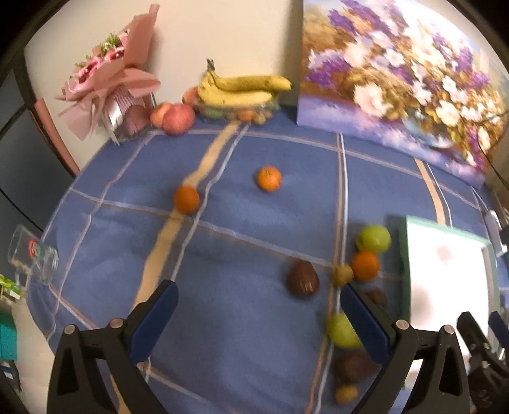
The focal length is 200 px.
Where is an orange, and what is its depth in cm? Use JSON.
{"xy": [186, 200], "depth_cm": 25.0}
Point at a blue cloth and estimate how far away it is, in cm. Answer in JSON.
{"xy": [239, 345], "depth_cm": 17.8}
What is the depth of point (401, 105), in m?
0.26
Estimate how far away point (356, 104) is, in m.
0.30
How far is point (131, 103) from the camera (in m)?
0.29
